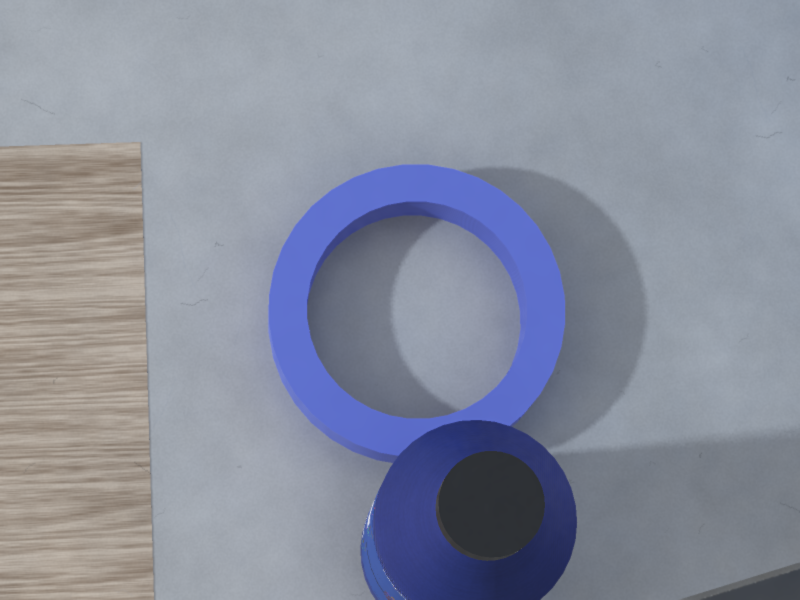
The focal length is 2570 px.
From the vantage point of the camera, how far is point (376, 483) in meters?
0.896

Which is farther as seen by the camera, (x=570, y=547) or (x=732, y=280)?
(x=732, y=280)

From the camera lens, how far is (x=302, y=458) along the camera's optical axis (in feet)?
2.939

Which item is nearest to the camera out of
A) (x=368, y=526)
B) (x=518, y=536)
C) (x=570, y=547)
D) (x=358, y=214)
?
(x=518, y=536)

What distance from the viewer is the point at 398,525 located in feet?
2.491

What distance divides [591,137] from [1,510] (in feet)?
0.810

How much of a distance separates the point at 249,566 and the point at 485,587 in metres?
0.157

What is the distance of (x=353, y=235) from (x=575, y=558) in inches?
5.43

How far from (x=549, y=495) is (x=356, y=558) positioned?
150 millimetres

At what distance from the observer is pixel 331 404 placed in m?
0.875

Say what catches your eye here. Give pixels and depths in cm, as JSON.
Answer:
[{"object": "bottle", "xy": [470, 518], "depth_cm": 72.0}]

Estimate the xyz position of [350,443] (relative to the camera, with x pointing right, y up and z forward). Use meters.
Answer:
(-0.017, -0.049, 0.880)

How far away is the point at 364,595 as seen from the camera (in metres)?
0.889

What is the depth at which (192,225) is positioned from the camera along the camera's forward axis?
90.8cm

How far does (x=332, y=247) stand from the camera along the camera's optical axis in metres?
0.901

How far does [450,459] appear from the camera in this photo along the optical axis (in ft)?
2.466

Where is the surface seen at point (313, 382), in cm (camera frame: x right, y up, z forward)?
(-3.0, -2.8, 87.6)

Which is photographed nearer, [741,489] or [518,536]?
[518,536]
